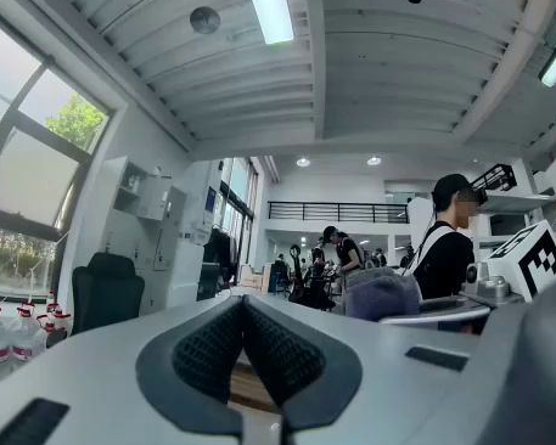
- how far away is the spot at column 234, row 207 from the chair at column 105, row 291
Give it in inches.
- 176.3in
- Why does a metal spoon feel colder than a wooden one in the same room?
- Metal conducts heat away from your hand faster than wood does.
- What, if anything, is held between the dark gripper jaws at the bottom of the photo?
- Nothing that can be seen
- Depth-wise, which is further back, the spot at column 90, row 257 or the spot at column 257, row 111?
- the spot at column 257, row 111
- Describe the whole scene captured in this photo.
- A wide-angle view shows a bright, high-ceilinged workspace with white walls, tall windows and a railed upper level. A person in a dark cap is on the right near a white block with a black-and-white pattern, and other people are further back. Dark gripper jaws reach over a pale surface in the foreground, with an office chair and clear bottles on the left.
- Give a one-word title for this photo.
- Workshop
